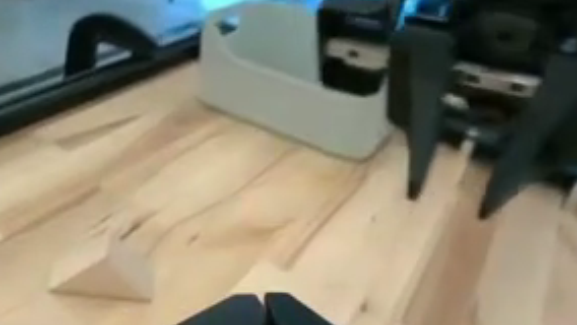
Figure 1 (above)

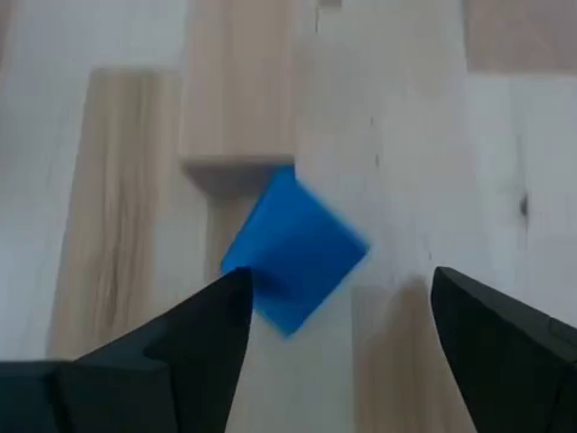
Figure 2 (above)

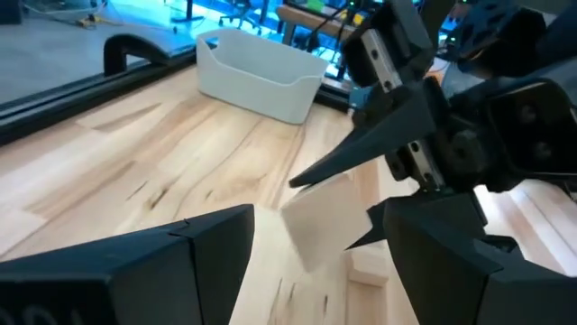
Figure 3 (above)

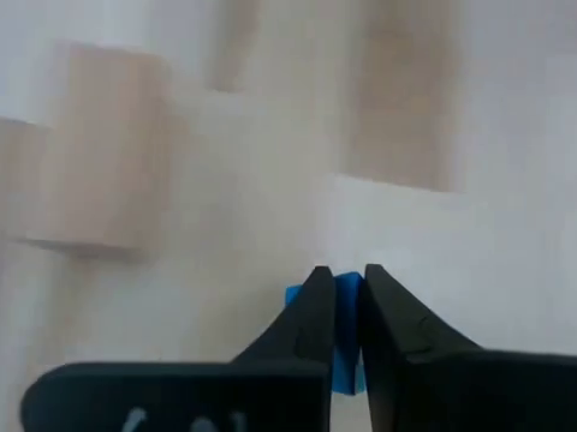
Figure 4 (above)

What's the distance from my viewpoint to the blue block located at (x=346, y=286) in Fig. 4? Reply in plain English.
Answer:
The camera is separated from the blue block located at (x=346, y=286) in Fig. 4 by 9.2cm.
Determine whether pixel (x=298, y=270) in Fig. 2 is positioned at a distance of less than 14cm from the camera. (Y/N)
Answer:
Y
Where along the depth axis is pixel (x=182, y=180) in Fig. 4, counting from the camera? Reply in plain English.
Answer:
Relative to the camera, pixel (x=182, y=180) in Fig. 4 sits at a depth of 13.8cm.
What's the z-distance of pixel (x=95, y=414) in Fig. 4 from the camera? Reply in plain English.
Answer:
Seen from the camera, pixel (x=95, y=414) in Fig. 4 lies at a depth of 3.7cm.
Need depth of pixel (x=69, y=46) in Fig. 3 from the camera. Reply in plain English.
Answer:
Measured from the camera, pixel (x=69, y=46) in Fig. 3 is 240.7cm away.
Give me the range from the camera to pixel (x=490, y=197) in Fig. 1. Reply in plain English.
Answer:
Pixel (x=490, y=197) in Fig. 1 lies at roughly 28.5cm from the camera.
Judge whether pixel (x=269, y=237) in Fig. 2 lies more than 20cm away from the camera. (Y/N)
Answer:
N
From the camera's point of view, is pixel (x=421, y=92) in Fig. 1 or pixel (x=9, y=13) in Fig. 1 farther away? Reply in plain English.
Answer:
Ranking pixel (x=9, y=13) in Fig. 1 and pixel (x=421, y=92) in Fig. 1 by depth, the farther comes out as pixel (x=9, y=13) in Fig. 1.
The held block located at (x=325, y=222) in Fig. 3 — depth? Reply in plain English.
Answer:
The estimated depth of the held block located at (x=325, y=222) in Fig. 3 from the camera is 12.1cm.
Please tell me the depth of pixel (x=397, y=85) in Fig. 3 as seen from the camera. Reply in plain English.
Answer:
Measured from the camera, pixel (x=397, y=85) in Fig. 3 is 17.1cm away.
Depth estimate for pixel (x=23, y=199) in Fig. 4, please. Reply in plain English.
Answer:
The distance from the camera to pixel (x=23, y=199) in Fig. 4 is 13.5cm.
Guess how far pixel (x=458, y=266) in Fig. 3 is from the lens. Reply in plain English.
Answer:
The distance from the camera to pixel (x=458, y=266) in Fig. 3 is 6.5cm.
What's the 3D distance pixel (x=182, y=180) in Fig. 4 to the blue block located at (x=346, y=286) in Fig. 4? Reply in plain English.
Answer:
The distance separating pixel (x=182, y=180) in Fig. 4 and the blue block located at (x=346, y=286) in Fig. 4 is roughly 7.4cm.
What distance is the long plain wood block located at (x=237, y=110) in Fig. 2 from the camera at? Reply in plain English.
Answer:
The long plain wood block located at (x=237, y=110) in Fig. 2 has a depth from the camera of 10.2cm.
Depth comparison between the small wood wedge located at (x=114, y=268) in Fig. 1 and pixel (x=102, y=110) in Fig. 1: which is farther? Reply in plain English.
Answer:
When the small wood wedge located at (x=114, y=268) in Fig. 1 and pixel (x=102, y=110) in Fig. 1 are compared by camera distance, the farther is pixel (x=102, y=110) in Fig. 1.
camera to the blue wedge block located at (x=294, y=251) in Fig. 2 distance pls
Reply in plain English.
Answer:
The blue wedge block located at (x=294, y=251) in Fig. 2 is at a depth of 9.8cm.
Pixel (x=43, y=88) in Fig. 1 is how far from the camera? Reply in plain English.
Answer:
Relative to the camera, pixel (x=43, y=88) in Fig. 1 sits at a depth of 55.3cm.
